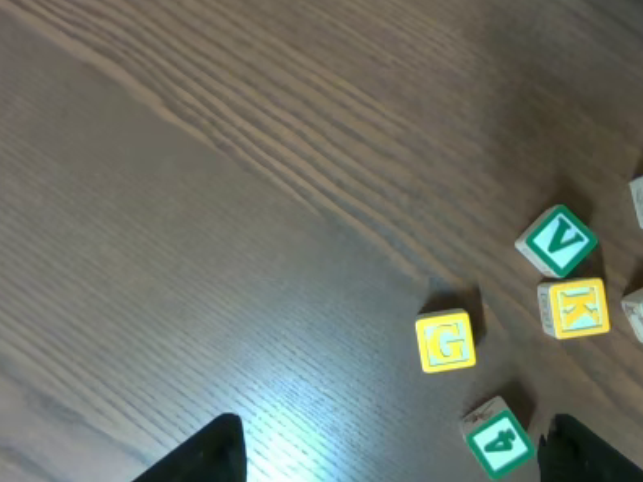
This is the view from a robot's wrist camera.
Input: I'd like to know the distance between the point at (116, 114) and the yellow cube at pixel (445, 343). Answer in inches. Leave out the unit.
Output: 10.0
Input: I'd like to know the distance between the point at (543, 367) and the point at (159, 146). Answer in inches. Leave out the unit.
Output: 10.9
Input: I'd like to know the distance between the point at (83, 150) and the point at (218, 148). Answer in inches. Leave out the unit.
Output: 3.5
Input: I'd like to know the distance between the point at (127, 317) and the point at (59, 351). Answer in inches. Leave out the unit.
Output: 2.0
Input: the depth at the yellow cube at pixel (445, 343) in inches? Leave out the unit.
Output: 11.2
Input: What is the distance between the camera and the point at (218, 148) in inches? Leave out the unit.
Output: 13.6
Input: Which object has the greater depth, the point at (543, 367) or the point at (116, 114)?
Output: point at (116, 114)
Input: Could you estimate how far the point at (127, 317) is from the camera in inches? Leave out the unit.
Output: 13.8
